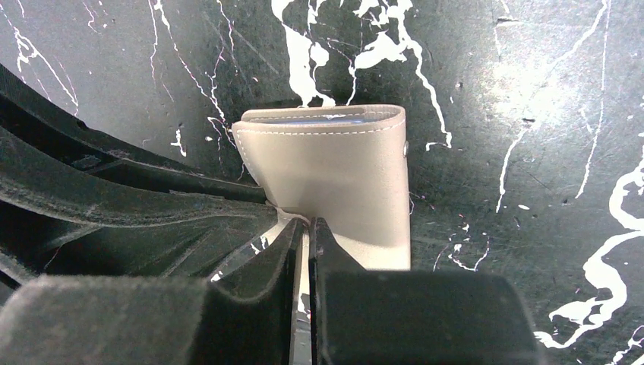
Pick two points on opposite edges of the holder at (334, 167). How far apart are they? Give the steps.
Real size ≈ 6.5 cm
Edges: (265, 192), (407, 186)
Apparent size = √((407 − 265)² + (192 − 186)²) = 142 px
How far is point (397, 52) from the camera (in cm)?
12.1
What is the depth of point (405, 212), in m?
0.14
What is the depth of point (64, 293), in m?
0.03
